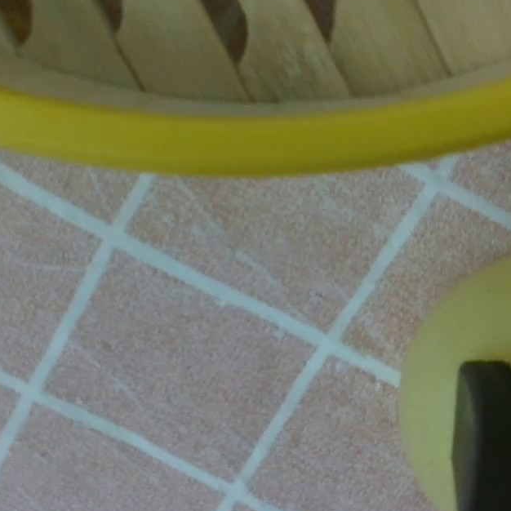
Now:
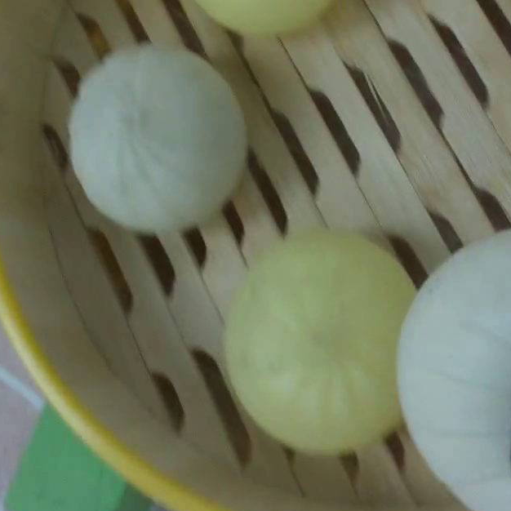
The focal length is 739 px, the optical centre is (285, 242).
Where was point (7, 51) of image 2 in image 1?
out of view
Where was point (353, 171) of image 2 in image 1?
out of view
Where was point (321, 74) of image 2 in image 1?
out of view
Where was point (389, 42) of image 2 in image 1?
out of view
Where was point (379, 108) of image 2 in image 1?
out of view
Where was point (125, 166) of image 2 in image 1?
out of view
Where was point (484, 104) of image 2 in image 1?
out of view
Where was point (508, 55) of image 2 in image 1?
out of view
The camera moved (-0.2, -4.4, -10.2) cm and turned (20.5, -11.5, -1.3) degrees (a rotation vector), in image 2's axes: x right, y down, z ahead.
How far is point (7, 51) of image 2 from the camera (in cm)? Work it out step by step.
Same point in image 1: out of view, so can't triangulate
Depth by eye ~ 23.7 cm
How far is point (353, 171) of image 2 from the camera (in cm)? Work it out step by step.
Same point in image 1: out of view, so can't triangulate
Depth by eye ~ 22.9 cm
